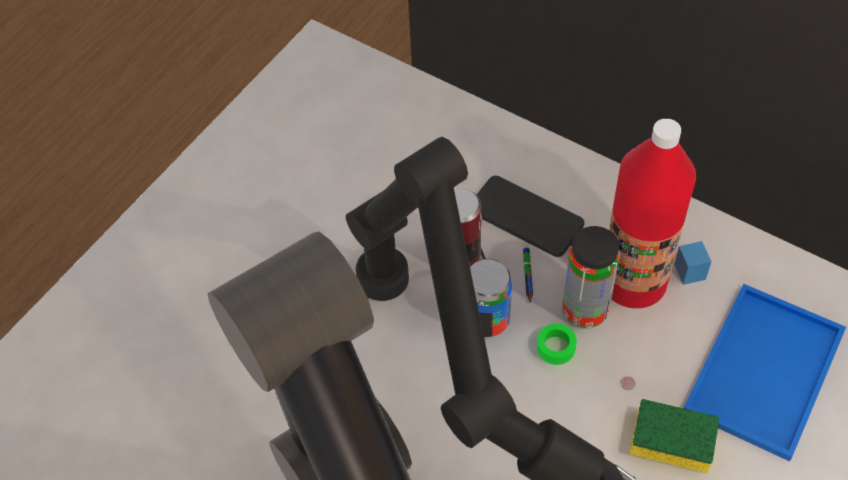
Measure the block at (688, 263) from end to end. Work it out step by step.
Real size ≈ 4.8 cm
Edge pixels: (675, 267), (709, 258)
Size in the image = √((709 - 675)² + (267 - 258)²) = 35 px
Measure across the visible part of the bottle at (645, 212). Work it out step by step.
Real size ≈ 8.5 cm
Edge pixels: (613, 204), (684, 222)
Size in the image = √((684 - 613)² + (222 - 204)²) = 73 px
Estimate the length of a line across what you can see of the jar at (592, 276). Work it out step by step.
Real size ≈ 5.7 cm
Edge pixels: (567, 273), (614, 280)
Size in the image = √((614 - 567)² + (280 - 273)²) = 48 px
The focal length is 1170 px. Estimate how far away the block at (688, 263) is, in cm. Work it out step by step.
Depth = focal length · real size / size in the image = 1170 · 4.8 / 35 = 160.5 cm
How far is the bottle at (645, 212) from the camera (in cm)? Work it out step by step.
Depth = focal length · real size / size in the image = 1170 · 8.5 / 73 = 136.2 cm
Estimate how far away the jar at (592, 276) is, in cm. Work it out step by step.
Depth = focal length · real size / size in the image = 1170 · 5.7 / 48 = 138.9 cm
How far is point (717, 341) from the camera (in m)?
1.476
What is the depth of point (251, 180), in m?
1.659
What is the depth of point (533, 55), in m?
2.038
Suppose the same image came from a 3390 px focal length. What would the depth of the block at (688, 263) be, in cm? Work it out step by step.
Depth = focal length · real size / size in the image = 3390 · 4.8 / 35 = 464.9 cm
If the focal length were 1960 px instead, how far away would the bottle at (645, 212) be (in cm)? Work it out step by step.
Depth = focal length · real size / size in the image = 1960 · 8.5 / 73 = 228.2 cm
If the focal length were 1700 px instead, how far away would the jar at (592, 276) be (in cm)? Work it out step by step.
Depth = focal length · real size / size in the image = 1700 · 5.7 / 48 = 201.9 cm
